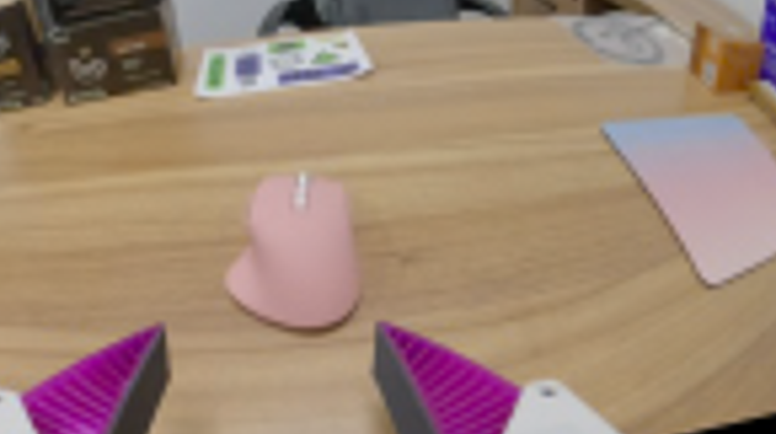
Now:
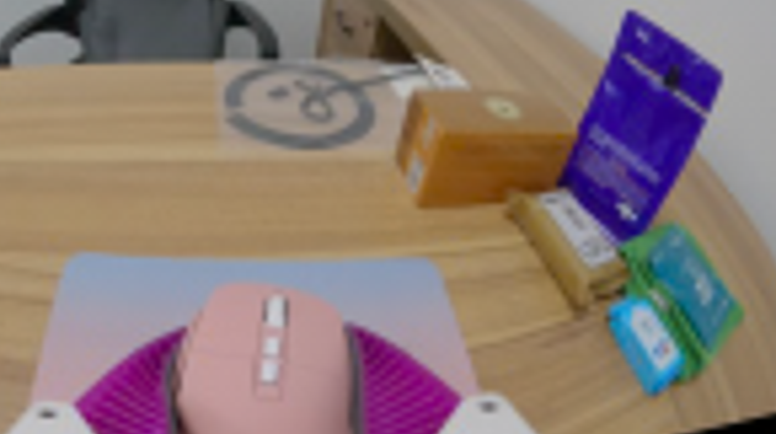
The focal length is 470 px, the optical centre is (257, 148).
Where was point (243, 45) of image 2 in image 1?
hidden
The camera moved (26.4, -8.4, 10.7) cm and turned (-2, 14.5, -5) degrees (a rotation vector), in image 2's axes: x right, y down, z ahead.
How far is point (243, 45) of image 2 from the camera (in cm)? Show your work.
In image 1: hidden, so can't triangulate
Estimated depth: about 170.6 cm
